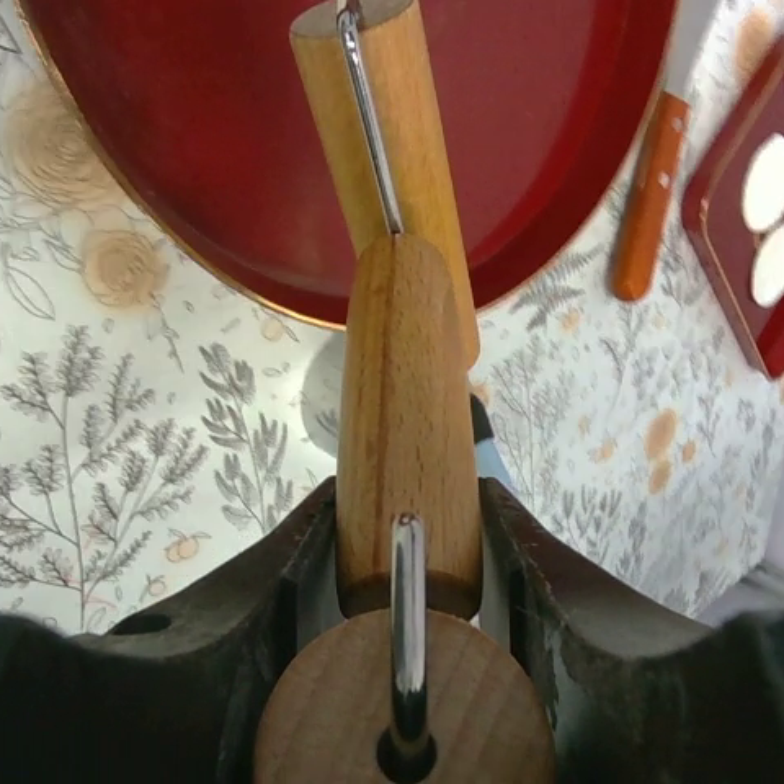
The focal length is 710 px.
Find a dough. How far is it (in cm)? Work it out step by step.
Position in the image: (771, 178)
Opposite edges: (757, 233), (782, 135)
Size in pixels = √((782 − 757)² + (233 − 135)²) = 101 px
Real size ≈ 6.8 cm
Distance from the camera = focal length × real size / size in pixels = 710 × 6.8 / 101 = 47.8 cm
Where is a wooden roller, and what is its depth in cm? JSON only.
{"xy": [391, 31], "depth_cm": 14.8}
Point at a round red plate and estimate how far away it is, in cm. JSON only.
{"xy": [175, 69], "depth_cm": 23.3}
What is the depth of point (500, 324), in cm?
37.6
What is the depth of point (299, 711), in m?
0.077
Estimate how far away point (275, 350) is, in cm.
29.4
